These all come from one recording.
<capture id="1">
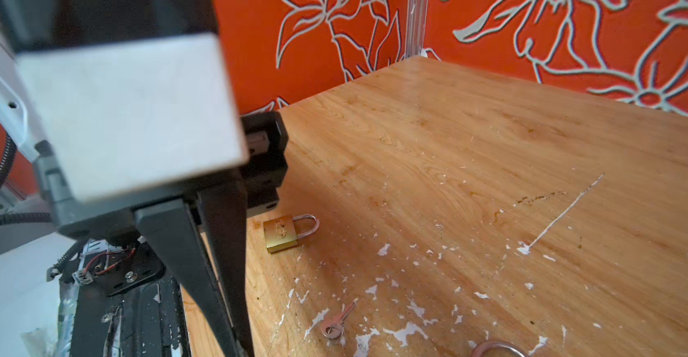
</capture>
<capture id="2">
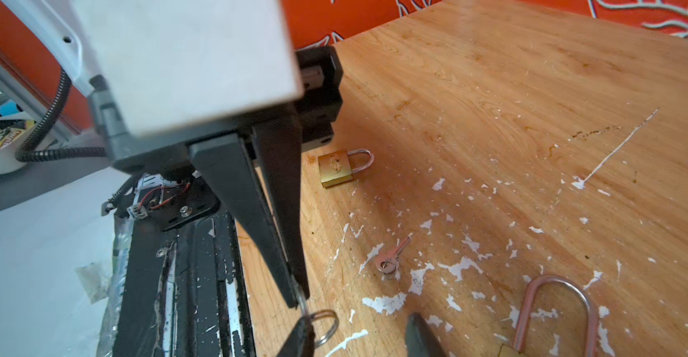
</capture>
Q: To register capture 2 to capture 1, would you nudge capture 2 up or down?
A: Down.
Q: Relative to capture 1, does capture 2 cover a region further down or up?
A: Down.
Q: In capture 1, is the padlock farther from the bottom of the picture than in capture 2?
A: No.
